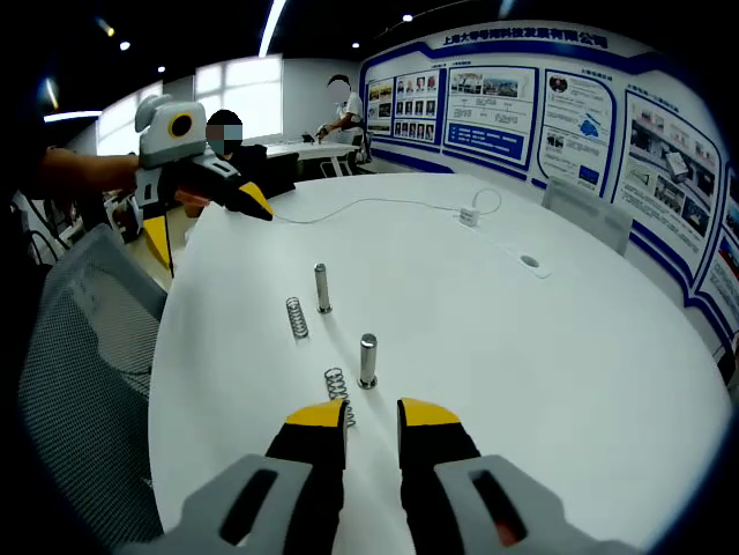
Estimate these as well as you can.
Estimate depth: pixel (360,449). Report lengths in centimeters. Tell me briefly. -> Depth: 14.9 cm.
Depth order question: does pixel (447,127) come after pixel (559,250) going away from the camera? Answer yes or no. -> yes
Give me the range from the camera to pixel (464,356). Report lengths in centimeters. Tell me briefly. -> 22.2 cm.
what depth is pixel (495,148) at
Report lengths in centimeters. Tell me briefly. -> The camera is 190.8 cm from pixel (495,148).
